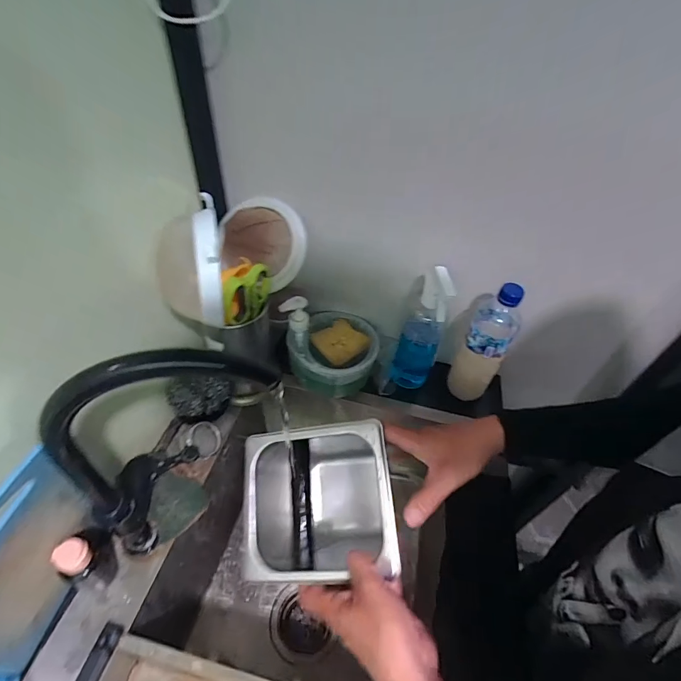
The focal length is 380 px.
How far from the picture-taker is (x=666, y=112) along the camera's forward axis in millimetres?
377

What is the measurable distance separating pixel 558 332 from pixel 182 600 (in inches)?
29.00

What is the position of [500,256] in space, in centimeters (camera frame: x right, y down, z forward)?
(23.2, -12.2, 54.7)

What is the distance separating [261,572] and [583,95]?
22.50 inches

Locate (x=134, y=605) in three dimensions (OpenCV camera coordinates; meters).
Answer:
(-0.232, 0.299, 0.424)

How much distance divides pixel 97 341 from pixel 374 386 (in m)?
0.418

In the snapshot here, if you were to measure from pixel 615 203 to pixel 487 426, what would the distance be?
32.5 centimetres

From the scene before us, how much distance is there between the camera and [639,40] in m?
0.312

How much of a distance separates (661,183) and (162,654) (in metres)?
0.765

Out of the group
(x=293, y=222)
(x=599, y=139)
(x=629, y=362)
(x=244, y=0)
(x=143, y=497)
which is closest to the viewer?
(x=244, y=0)

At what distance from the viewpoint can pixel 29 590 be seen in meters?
0.357

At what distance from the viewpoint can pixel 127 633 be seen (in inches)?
15.91

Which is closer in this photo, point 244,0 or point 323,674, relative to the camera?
point 244,0

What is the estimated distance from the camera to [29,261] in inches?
14.63

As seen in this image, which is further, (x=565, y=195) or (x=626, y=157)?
(x=565, y=195)

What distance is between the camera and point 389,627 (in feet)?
1.033

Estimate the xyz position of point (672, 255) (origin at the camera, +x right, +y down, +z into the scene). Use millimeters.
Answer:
(451, -116, 511)

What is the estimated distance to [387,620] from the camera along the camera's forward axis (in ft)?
1.046

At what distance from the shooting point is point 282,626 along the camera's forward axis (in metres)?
0.585

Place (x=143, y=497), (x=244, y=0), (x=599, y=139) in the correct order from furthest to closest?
(x=143, y=497)
(x=599, y=139)
(x=244, y=0)

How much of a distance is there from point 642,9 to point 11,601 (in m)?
0.719

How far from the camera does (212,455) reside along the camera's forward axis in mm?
530

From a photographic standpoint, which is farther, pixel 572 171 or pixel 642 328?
pixel 642 328
